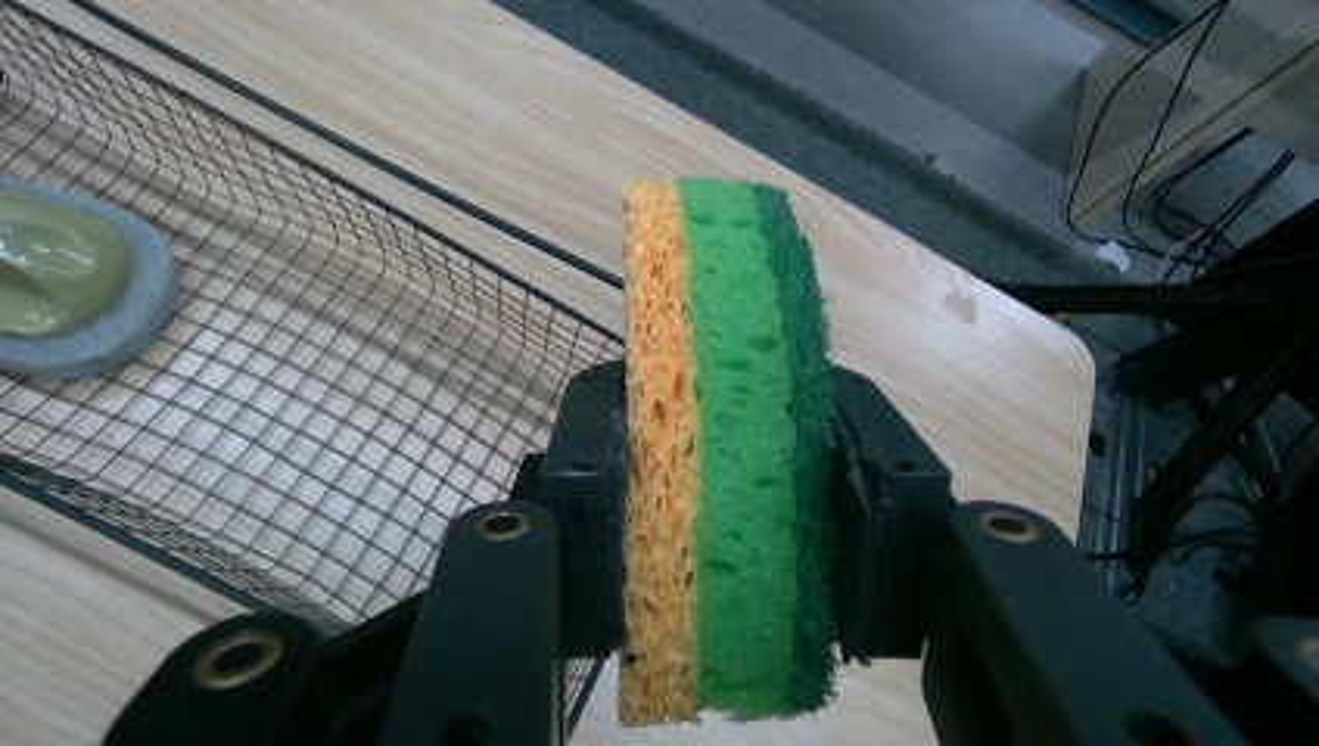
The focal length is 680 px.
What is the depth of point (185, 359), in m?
0.30
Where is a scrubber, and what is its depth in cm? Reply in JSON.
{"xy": [88, 284], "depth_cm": 26.5}
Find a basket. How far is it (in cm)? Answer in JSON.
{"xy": [331, 408], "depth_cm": 30.4}
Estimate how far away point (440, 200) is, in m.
0.36
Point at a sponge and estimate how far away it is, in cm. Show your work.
Position in the image: (729, 396)
Endpoints: (633, 450), (825, 450)
Apparent span = 825 − 633 = 192 px
Physical span ≈ 2.4 cm
Distance from the camera = focal length × physical span ÷ apparent span = 680 × 2.4 ÷ 192 = 8.5 cm
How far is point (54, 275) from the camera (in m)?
0.26
